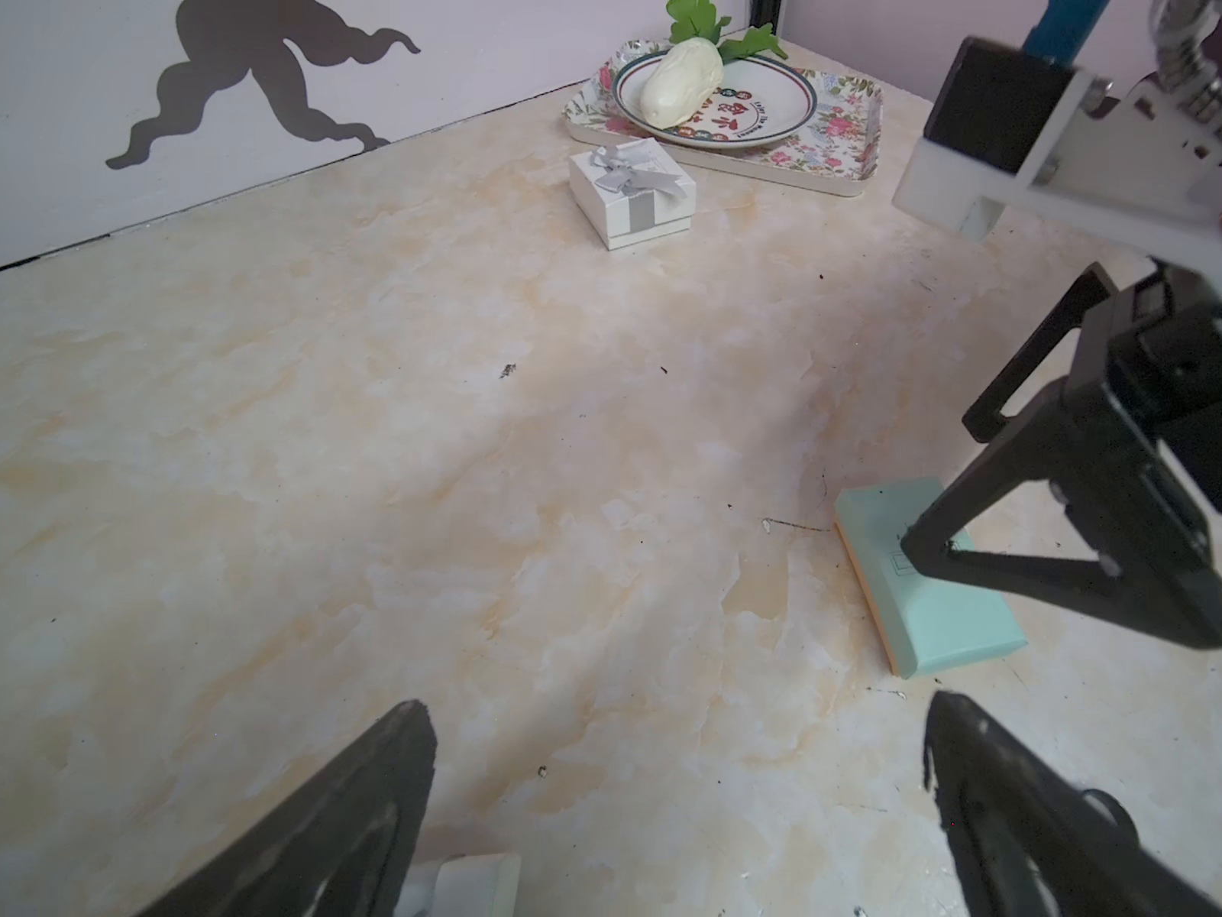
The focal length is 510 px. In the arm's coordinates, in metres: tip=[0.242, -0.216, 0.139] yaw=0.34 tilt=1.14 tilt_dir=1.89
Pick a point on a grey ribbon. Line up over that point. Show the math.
Grey ribbon: at (635, 183)
Where the gripper would land: (663, 803)
Offset right in the picture ≈ -0.025 m
Offset up in the picture ≈ 0.352 m
Picture right, in the arm's axes = (cos(yaw), sin(yaw)) = (cos(0.34), sin(0.34)) = (0.943, 0.333)
Picture up, in the arm's axes = (-sin(yaw), cos(yaw)) = (-0.333, 0.943)
Move = offset right * picture right + offset up * picture up = -0.025 * (0.943, 0.333) + 0.352 * (-0.333, 0.943) = (-0.141, 0.324) m
New position = tip + move = (0.242, -0.216) + (-0.141, 0.324) = (0.101, 0.108) m
Distance to move = sqrt((-0.141)^2 + 0.324^2) = 0.353 m
Lined up before the move (within 0.02 m)? 0.353 >= 0.02, so no
